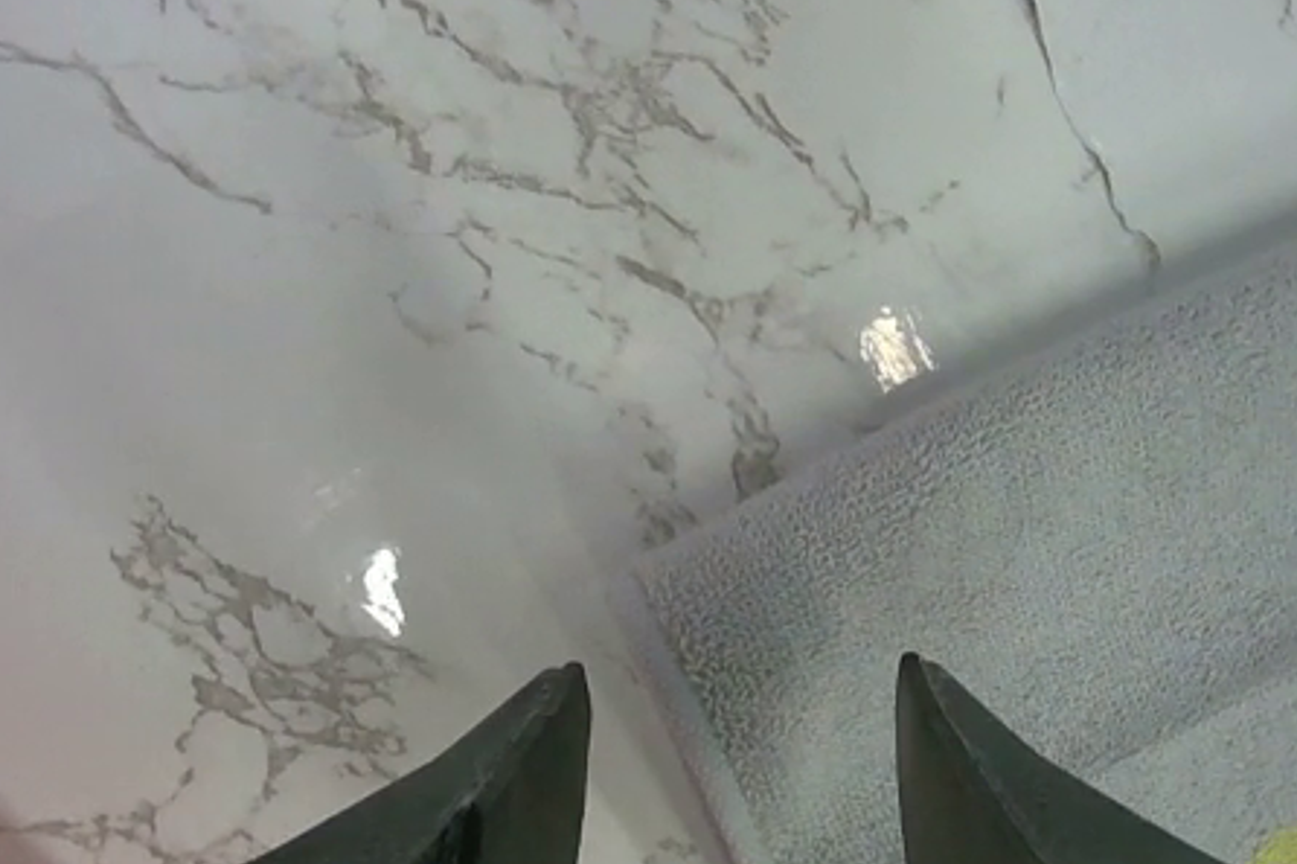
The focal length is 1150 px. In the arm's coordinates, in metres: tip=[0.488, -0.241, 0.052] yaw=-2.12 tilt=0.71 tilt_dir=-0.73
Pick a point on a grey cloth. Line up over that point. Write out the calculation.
Grey cloth: at (1135, 536)
Where the gripper would land: (708, 624)
Error right in the picture ≈ 0.070 m
Error up in the picture ≈ 0.012 m
Picture right, in the arm's axes = (cos(yaw), sin(yaw)) = (cos(-2.12), sin(-2.12)) = (-0.522, -0.853)
Picture up, in the arm's axes = (-sin(yaw), cos(yaw)) = (0.853, -0.522)
Move = error right * picture right + error up * picture up = 0.070 * (-0.522, -0.853) + 0.012 * (0.853, -0.522) = (-0.026, -0.066) m
Goal = tip + move = (0.488, -0.241) + (-0.026, -0.066) = (0.462, -0.307) m
Distance to move = sqrt((-0.026)^2 + (-0.066)^2) = 0.071 m
Lined up already (within 0.02 m)? 0.071 >= 0.02, so no
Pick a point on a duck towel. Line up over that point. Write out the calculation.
Duck towel: at (1292, 551)
Where the gripper would land: (708, 624)
Error right in the picture ≈ 0.099 m
Error up in the picture ≈ 0.009 m
Picture right, in the arm's axes = (cos(yaw), sin(yaw)) = (cos(-2.12), sin(-2.12)) = (-0.522, -0.853)
Picture up, in the arm's axes = (-sin(yaw), cos(yaw)) = (0.853, -0.522)
Move = error right * picture right + error up * picture up = 0.099 * (-0.522, -0.853) + 0.009 * (0.853, -0.522) = (-0.044, -0.089) m
Goal = tip + move = (0.488, -0.241) + (-0.044, -0.089) = (0.444, -0.330) m
Distance to move = sqrt((-0.044)^2 + (-0.089)^2) = 0.099 m
Lined up already (within 0.02 m)? 0.099 >= 0.02, so no
